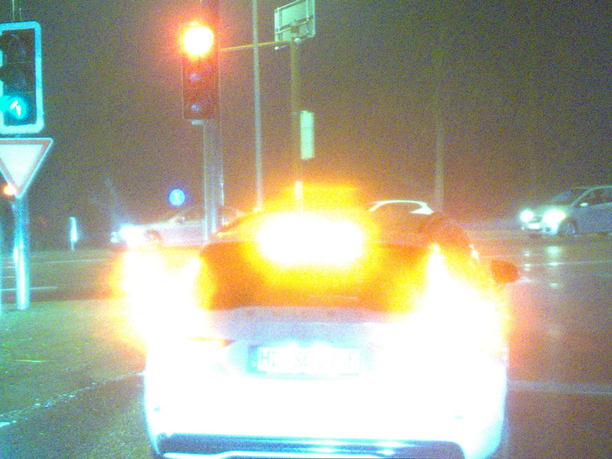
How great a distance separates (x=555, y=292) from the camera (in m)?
19.6

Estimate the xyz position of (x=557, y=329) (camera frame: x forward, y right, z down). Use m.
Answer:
(14.60, 2.80, 1.11)

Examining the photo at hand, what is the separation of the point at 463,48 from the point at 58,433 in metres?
44.6

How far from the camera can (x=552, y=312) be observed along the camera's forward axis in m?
16.3

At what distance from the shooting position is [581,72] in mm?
66149

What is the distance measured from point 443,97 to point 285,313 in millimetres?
46645

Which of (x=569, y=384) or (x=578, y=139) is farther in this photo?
(x=578, y=139)

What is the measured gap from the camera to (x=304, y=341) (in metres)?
5.96

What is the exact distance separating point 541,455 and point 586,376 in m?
3.45

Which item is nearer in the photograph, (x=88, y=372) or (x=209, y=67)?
(x=88, y=372)

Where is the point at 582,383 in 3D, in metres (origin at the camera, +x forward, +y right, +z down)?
(10.88, 2.30, 1.27)

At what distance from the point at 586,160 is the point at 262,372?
61.8 metres

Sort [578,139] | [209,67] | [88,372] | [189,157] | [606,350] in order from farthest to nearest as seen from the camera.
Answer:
[578,139] > [189,157] > [209,67] > [606,350] > [88,372]

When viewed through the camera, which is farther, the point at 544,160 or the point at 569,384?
the point at 544,160

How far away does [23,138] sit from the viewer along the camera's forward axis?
16159mm

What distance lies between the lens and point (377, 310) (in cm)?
627

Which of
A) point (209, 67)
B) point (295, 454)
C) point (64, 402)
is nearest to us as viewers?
point (295, 454)

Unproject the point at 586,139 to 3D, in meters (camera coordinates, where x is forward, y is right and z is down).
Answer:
(63.85, 13.72, -4.38)

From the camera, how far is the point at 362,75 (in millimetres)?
64166

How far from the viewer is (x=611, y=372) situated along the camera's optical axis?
11367 mm

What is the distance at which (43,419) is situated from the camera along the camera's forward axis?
9.11 meters

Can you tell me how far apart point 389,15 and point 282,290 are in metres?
46.4

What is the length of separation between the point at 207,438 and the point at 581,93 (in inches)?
2390
